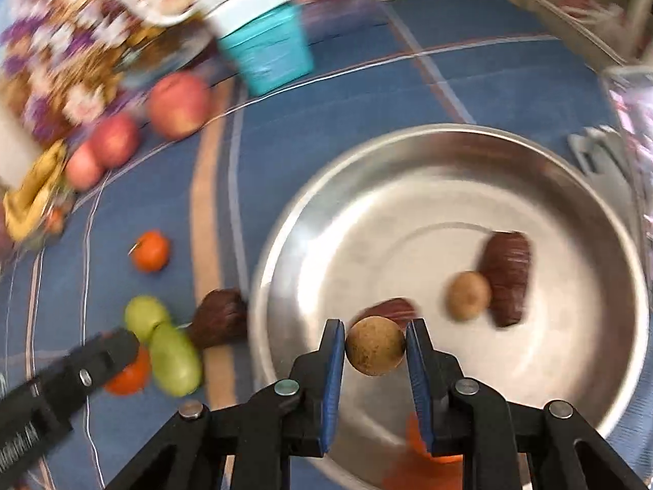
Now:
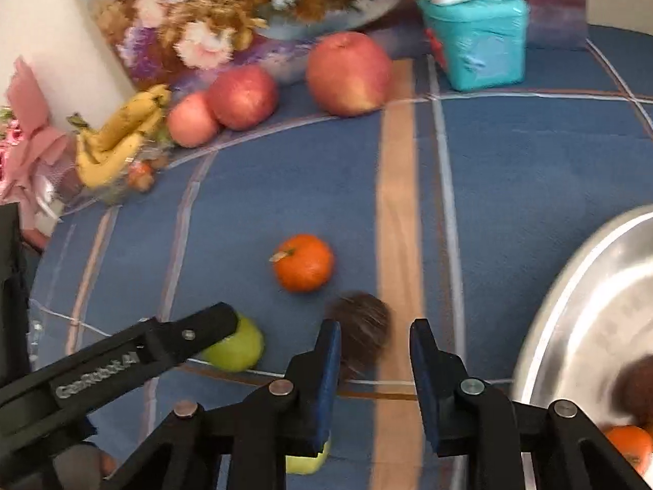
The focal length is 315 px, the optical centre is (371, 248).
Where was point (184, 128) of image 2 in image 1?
[78, 175]
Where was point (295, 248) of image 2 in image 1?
[142, 240]
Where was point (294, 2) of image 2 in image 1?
[139, 56]
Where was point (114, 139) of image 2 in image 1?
[29, 196]
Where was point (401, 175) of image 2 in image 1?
[208, 174]
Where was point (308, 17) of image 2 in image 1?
[151, 65]
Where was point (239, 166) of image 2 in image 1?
[117, 197]
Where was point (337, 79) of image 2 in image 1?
[167, 114]
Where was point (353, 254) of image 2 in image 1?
[180, 238]
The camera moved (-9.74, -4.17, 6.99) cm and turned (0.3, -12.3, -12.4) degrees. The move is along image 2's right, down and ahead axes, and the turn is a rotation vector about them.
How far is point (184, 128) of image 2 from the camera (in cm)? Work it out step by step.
Match in image 1: (78, 175)
Lens distortion: too large to triangulate
Depth by eye ≈ 30.4 cm
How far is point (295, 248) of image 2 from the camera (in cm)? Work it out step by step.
Match in image 1: (142, 240)
Lens distortion: too large to triangulate
Depth by eye ≈ 18.8 cm
